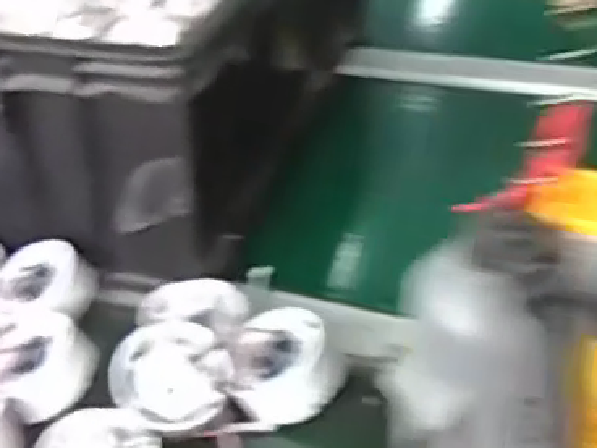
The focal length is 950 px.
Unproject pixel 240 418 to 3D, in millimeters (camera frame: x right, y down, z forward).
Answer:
(-32, 99, 503)

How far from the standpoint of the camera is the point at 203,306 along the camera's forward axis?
1.771 feet

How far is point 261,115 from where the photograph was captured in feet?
2.183

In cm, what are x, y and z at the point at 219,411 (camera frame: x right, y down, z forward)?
(-4.2, 9.4, 49.6)

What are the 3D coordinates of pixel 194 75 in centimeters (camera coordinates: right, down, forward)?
(-5.5, -7.9, 50.1)

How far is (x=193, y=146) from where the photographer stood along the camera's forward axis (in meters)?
0.516

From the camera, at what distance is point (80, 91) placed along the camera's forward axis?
1.660ft

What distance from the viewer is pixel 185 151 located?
1.689ft

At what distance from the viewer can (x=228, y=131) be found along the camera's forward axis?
0.613 meters

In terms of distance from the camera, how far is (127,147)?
524 millimetres

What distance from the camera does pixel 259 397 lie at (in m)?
0.501

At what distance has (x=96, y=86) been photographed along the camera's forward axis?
50.3 cm
